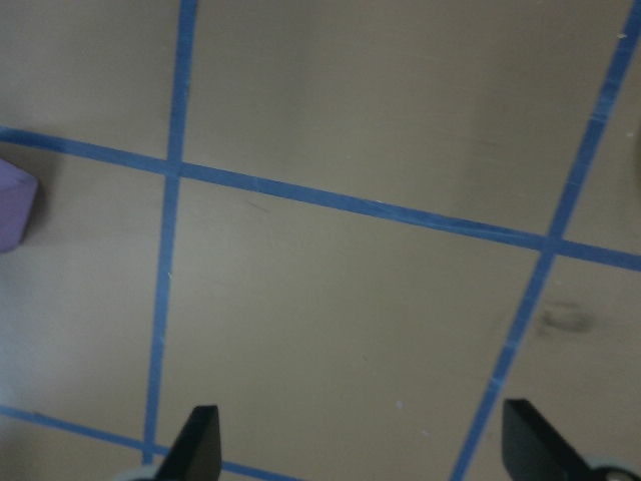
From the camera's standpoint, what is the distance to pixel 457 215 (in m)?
0.29

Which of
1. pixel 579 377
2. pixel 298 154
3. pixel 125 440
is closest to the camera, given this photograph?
pixel 298 154

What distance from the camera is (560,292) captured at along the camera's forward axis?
0.30m

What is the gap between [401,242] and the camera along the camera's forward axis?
0.976 feet

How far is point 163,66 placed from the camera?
280 mm

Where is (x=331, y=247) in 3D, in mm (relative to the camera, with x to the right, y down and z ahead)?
(4, 5, 305)

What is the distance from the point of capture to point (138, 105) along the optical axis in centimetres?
29.0

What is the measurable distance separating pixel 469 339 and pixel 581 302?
0.07m

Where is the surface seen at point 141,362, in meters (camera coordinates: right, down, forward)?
(-0.140, 0.094, 0.355)

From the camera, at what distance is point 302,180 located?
0.29 m

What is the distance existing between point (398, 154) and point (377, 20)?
76 millimetres

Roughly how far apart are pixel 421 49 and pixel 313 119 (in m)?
0.07

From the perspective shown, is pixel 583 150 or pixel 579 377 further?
pixel 579 377

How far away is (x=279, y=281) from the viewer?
0.32 metres

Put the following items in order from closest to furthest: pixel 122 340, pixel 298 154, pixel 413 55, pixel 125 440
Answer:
pixel 413 55 < pixel 298 154 < pixel 122 340 < pixel 125 440

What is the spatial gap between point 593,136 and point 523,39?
2.70 inches

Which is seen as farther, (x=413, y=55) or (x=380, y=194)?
(x=380, y=194)

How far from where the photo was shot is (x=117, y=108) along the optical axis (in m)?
0.29

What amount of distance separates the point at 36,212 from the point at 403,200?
0.830ft

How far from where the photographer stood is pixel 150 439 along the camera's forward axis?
37.9cm

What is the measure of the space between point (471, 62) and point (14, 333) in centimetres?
38.1

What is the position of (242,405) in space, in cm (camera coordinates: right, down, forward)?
(-6.3, 12.7, 35.6)

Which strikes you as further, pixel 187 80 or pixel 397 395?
pixel 397 395
